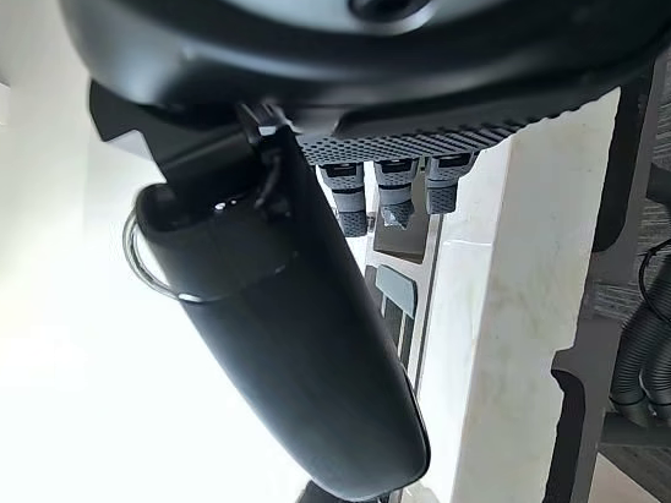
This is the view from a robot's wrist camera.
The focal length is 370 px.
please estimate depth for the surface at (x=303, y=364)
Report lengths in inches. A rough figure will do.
About 3 in.
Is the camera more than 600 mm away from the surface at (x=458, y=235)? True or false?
false
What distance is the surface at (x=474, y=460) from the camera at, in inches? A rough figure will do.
About 9 in from the camera.
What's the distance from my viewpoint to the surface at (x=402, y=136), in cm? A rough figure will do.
The camera is 8 cm from the surface at (x=402, y=136).
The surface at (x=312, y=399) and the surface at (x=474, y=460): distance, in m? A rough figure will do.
Roughly 0.21 m.
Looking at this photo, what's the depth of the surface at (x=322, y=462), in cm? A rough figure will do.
That's 8 cm.
